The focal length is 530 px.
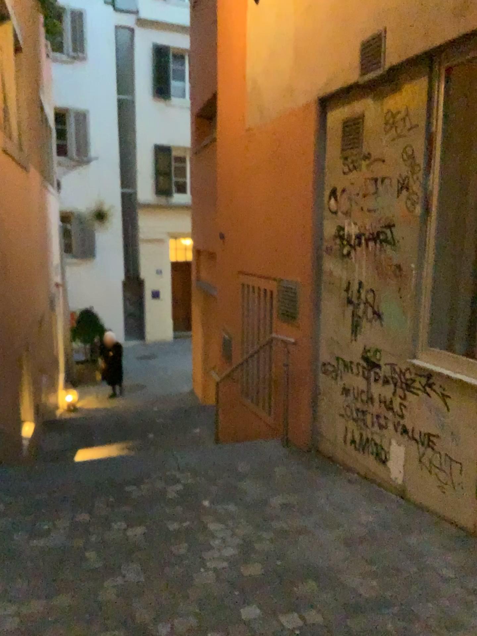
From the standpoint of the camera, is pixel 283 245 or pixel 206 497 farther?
pixel 283 245

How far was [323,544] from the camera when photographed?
2619 mm

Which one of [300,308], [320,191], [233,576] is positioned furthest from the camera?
[300,308]

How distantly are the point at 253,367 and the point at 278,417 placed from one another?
51cm

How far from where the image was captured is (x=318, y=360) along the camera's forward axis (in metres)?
4.02

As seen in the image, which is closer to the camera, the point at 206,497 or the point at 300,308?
the point at 206,497

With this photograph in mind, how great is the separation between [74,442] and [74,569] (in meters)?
2.11

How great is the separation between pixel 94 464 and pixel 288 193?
2.53 meters

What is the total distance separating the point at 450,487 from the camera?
109 inches

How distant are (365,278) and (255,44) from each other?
8.18 feet

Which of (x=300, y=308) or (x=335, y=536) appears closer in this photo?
(x=335, y=536)

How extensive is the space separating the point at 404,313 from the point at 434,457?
813mm

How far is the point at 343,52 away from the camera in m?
3.41

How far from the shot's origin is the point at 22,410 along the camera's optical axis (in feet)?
15.0

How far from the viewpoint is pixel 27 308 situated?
4902mm

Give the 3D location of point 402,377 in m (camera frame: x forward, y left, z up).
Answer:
(3.11, -0.97, -0.39)

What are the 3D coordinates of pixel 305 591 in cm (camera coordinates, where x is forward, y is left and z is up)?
(223, -29, -118)

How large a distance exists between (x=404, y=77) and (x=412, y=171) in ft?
1.79

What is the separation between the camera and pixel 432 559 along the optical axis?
2436mm

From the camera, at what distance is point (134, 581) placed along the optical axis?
2.36m

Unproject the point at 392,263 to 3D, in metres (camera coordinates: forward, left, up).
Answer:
(3.14, -0.92, 0.28)

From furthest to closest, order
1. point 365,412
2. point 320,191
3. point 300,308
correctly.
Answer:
1. point 300,308
2. point 320,191
3. point 365,412

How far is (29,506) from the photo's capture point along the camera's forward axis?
3150 millimetres
